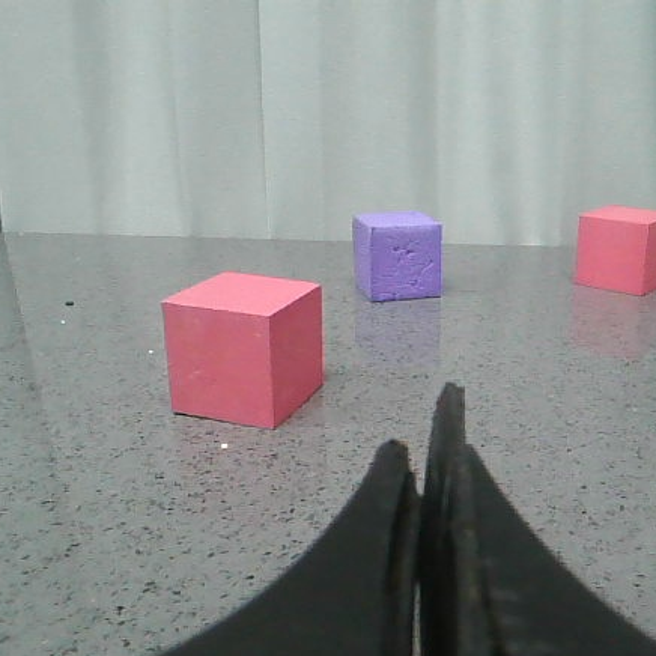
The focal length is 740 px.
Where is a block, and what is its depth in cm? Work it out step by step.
Pixel: (244, 331)
Edges: (167, 349), (322, 349)
Apparent size = 322 − 167 = 155 px
Real size ≈ 8.1 cm
Distance = focal length × real size ÷ apparent size = 740 × 8.1 ÷ 155 = 38.7 cm
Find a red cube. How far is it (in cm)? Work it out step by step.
Pixel: (625, 244)
Edges: (621, 291), (628, 207)
Apparent size = √((628 − 621)² + (291 − 207)²) = 84 px
Real size ≈ 7.3 cm
Distance = focal length × real size ÷ apparent size = 740 × 7.3 ÷ 84 = 64.3 cm
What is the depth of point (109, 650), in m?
0.231
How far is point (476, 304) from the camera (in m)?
0.581
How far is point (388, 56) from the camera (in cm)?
73.9
